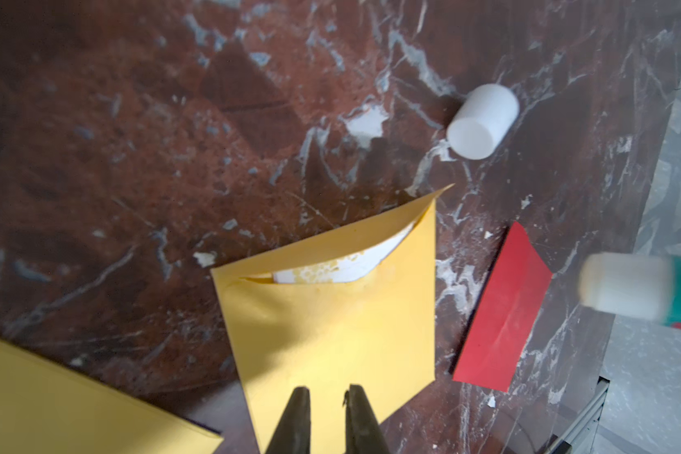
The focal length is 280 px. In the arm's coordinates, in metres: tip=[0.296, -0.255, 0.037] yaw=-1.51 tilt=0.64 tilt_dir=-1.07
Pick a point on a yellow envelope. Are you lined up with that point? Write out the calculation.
Yellow envelope: pixel (332, 323)
Spot straight below the gripper: (297, 364)
Gap right in the picture: about 0.017 m
Gap up in the picture: about 0.013 m
Picture right, in the arm's axes = (cos(yaw), sin(yaw)) = (cos(-1.51), sin(-1.51)) = (0.061, -0.998)
Picture up, in the arm's axes = (-sin(yaw), cos(yaw)) = (0.998, 0.061)
Move = gap right * picture right + gap up * picture up = 0.017 * (0.061, -0.998) + 0.013 * (0.998, 0.061) = (0.014, -0.016) m
New position = tip + move = (0.296, -0.255) + (0.014, -0.016) = (0.310, -0.271) m
Distance to move = sqrt(0.014^2 + (-0.016)^2) = 0.021 m
Lined up (within 0.02 m)? 0.021 >= 0.02, so no
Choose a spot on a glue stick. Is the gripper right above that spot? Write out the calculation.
Glue stick: pixel (652, 293)
Spot straight below the gripper: (297, 364)
Gap right in the picture: about 0.091 m
Gap up in the picture: about 0.036 m
Picture right, in the arm's axes = (cos(yaw), sin(yaw)) = (cos(-1.51), sin(-1.51)) = (0.061, -0.998)
Picture up, in the arm's axes = (-sin(yaw), cos(yaw)) = (0.998, 0.061)
Move = gap right * picture right + gap up * picture up = 0.091 * (0.061, -0.998) + 0.036 * (0.998, 0.061) = (0.041, -0.089) m
New position = tip + move = (0.296, -0.255) + (0.041, -0.089) = (0.337, -0.344) m
Distance to move = sqrt(0.041^2 + (-0.089)^2) = 0.098 m
Lined up (within 0.02 m)? 0.098 >= 0.02, so no
